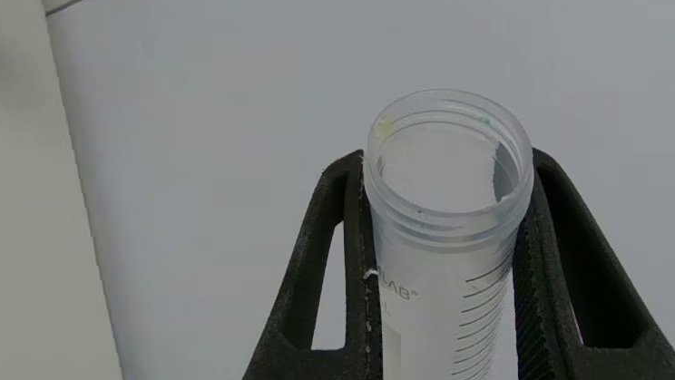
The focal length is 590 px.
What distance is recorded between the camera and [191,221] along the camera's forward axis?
427mm

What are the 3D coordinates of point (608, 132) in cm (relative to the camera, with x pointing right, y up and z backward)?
(16.0, 3.4, -33.6)

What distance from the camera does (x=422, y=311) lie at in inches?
6.39

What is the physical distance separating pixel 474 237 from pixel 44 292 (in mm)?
325

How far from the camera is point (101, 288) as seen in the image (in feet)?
1.398

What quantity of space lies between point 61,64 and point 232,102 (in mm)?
152

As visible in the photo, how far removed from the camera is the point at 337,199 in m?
0.162

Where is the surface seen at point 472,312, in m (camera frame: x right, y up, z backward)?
(0.038, -0.035, -0.164)

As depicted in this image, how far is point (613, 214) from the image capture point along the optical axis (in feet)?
1.089

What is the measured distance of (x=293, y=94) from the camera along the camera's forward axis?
1.338 ft

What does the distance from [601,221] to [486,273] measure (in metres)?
0.216

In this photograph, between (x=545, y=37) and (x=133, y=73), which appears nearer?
(x=545, y=37)

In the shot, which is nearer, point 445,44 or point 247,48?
point 445,44

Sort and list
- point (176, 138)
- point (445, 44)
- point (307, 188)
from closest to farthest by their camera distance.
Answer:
point (445, 44) → point (307, 188) → point (176, 138)

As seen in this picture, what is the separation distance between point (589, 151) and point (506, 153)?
0.699 feet

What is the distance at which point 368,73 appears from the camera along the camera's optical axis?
0.391 m

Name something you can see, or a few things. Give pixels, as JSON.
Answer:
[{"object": "empty clear test tube", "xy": [446, 258]}]

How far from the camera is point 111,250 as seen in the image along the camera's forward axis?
1.464 feet
